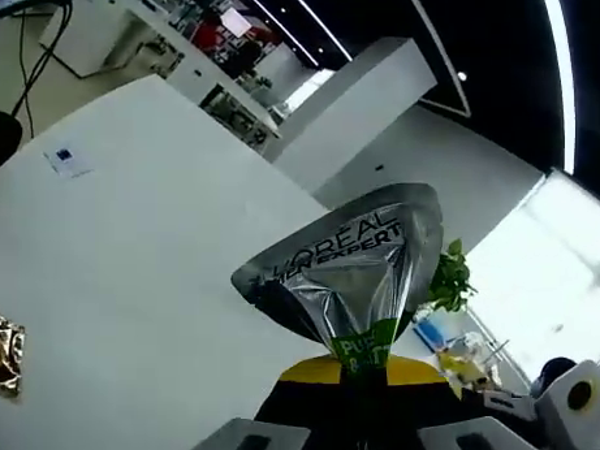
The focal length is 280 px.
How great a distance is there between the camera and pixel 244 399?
24.6 centimetres

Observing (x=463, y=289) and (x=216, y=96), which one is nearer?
(x=463, y=289)

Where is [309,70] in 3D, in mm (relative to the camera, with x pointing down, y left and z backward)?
(-3288, -54, -5258)

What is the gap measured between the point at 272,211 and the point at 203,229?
34.9 cm

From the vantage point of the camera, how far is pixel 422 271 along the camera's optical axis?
102 mm

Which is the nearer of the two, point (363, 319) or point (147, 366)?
point (363, 319)

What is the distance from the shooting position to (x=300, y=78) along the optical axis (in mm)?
5429

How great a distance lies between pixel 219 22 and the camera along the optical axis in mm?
3420

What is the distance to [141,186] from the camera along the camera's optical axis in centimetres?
38.1

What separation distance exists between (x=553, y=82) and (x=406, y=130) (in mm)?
2251

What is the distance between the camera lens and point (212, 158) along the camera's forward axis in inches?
28.19

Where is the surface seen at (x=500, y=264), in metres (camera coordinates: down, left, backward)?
(0.379, -1.852, -2.061)

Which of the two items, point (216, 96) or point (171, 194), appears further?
point (216, 96)

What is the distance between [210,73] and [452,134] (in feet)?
9.526

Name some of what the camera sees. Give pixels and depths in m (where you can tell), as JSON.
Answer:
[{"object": "potted plant", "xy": [452, 276], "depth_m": 1.047}, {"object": "small card", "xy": [65, 163]}, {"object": "white table", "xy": [150, 251], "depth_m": 0.312}]

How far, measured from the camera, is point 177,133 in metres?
0.639

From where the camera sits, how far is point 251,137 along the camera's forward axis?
3.546m

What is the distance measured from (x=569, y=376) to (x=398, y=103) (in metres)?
3.173
